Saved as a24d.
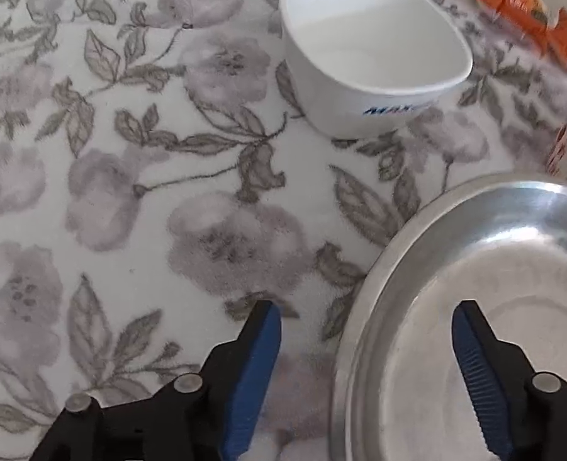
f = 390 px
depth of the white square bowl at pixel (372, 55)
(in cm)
About 26.3 cm
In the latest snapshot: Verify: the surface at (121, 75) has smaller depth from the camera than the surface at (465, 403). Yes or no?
No
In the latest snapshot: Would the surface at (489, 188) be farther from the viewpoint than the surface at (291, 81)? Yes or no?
No
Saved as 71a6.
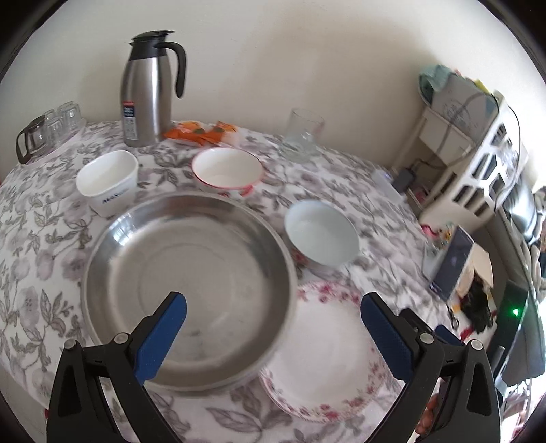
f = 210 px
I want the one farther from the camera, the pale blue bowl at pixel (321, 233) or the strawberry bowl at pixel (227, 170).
The strawberry bowl
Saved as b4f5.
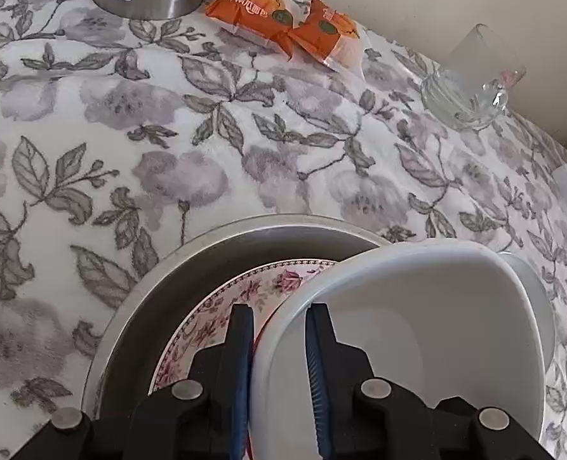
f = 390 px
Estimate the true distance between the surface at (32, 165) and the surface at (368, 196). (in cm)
About 26.7 cm
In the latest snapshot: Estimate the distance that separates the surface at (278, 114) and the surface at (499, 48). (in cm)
About 28.2 cm
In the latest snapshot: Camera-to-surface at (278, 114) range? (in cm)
About 32.7 cm
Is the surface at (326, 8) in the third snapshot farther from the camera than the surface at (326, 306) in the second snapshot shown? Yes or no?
Yes
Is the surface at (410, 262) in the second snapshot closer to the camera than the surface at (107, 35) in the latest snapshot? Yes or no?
No
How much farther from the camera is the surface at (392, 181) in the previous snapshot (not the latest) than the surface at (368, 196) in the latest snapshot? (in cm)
18.6 cm
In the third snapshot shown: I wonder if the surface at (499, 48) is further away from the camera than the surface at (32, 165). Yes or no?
Yes
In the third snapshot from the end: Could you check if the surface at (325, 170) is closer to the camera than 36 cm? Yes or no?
Yes
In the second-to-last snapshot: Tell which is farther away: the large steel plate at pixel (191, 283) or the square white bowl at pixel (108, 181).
The square white bowl
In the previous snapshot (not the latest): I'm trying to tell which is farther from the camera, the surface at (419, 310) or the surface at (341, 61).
The surface at (341, 61)
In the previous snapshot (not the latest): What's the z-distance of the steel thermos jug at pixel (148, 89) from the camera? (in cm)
About 29.9 cm
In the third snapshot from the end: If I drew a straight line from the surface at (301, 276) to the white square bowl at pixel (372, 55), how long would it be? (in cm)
About 17.6 cm
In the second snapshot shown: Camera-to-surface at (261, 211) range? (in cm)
About 35.1 cm
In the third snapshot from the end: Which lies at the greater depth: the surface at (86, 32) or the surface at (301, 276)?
The surface at (86, 32)
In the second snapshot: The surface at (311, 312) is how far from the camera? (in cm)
About 25.6 cm
